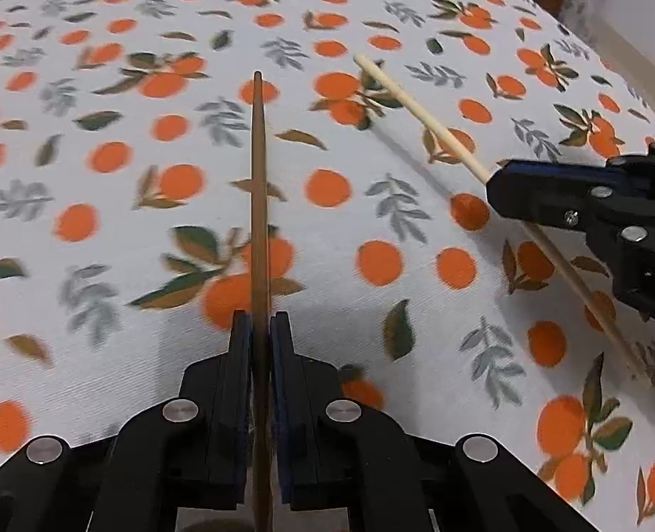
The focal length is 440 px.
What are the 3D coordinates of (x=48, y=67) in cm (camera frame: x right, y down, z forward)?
(-17.9, -12.7, 22.2)

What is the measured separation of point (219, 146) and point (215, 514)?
16.1 centimetres

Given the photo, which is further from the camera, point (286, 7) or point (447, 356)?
point (286, 7)

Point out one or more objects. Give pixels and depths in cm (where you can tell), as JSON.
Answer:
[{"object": "dark brown chopstick", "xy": [258, 188], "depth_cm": 18.5}, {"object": "pale chopstick", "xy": [412, 109]}, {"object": "orange-print tablecloth", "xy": [48, 159], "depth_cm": 18.7}]

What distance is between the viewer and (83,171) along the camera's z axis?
18.6cm

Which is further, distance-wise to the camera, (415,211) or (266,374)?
(415,211)

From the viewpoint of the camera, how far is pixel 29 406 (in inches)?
5.21

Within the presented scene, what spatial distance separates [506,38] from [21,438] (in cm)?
38.3

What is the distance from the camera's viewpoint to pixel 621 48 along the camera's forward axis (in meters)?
1.254

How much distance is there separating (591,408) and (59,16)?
0.420m

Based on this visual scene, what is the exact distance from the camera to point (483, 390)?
0.159m

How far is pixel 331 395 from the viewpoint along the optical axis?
9.2cm

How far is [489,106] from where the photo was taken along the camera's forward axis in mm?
240

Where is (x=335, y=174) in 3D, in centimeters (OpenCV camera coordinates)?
(0.4, -4.2, 20.0)

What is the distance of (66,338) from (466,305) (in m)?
0.161

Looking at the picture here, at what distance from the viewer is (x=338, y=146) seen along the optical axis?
0.685ft

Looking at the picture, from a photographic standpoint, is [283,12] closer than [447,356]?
No

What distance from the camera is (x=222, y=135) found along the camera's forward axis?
20.5cm
